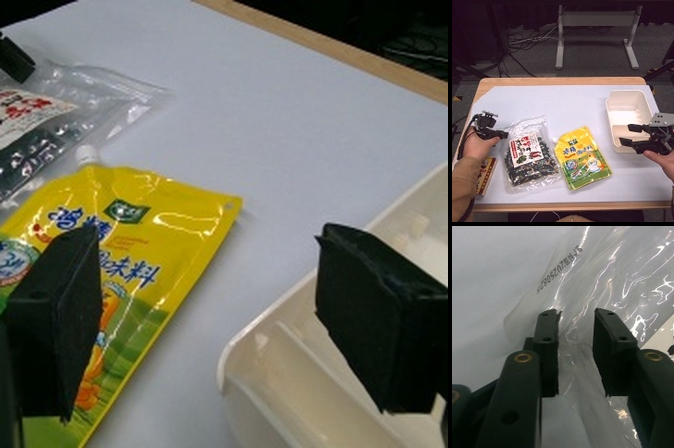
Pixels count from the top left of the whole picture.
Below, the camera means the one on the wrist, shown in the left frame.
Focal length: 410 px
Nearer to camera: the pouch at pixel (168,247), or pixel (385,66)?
the pouch at pixel (168,247)
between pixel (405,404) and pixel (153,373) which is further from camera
pixel (153,373)
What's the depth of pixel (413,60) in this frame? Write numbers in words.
seventy inches
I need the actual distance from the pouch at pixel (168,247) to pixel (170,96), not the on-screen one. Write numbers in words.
eight inches
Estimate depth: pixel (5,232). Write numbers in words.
eleven inches
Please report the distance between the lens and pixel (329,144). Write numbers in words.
fourteen inches
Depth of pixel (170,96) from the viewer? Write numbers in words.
sixteen inches
